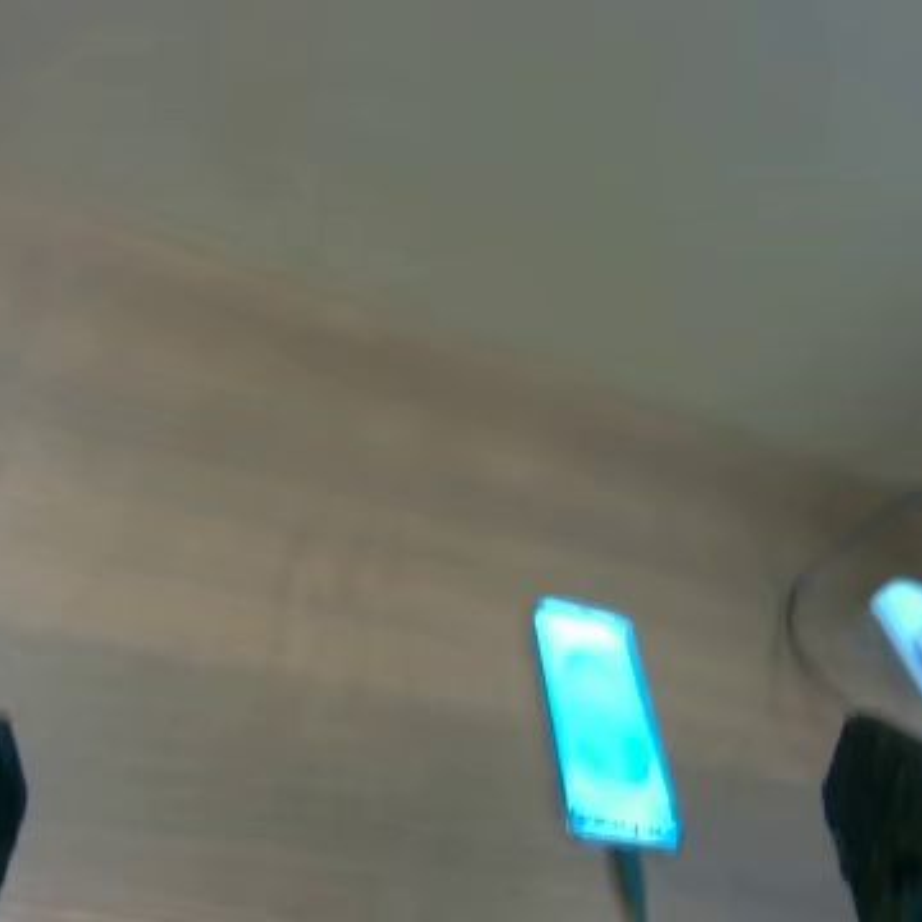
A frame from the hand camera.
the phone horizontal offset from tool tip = Right by 0.097 m.
